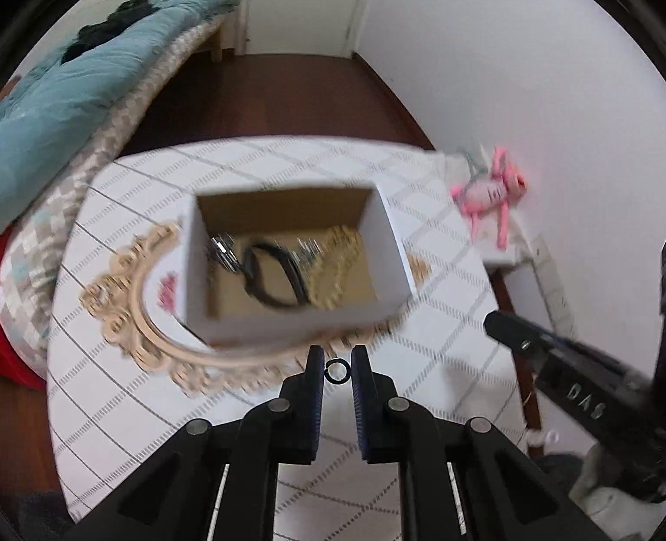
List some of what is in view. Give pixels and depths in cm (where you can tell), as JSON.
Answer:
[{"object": "beaded necklace", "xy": [338, 266]}, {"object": "black bangle", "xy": [273, 275]}, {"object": "white quilted table", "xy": [447, 336], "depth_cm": 27.1}, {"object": "silvery chain", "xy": [222, 255]}, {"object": "small black ring", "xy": [336, 372]}, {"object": "open cardboard box", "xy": [390, 249], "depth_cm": 23.4}]

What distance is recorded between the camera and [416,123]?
3.872ft

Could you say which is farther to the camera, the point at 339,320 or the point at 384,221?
the point at 384,221

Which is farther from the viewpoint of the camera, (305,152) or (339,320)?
(305,152)

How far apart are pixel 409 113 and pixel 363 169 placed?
3.814 ft

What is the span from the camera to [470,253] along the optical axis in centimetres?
33.4

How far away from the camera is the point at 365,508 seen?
17.3 cm

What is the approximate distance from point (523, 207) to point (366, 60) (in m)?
1.67

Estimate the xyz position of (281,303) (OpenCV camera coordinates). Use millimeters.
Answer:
(-48, 30, 245)

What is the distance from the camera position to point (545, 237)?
1.999 ft

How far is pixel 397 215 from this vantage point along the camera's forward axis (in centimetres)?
33.6

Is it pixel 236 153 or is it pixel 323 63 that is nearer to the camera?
pixel 236 153

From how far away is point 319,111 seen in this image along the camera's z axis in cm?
118.9

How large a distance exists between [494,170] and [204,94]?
4.822ft

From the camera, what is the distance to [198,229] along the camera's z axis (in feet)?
0.72

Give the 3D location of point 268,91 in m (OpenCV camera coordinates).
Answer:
(-0.363, -1.010, 1.228)

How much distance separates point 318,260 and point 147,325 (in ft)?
0.62

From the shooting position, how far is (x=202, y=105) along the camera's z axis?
1.08 metres
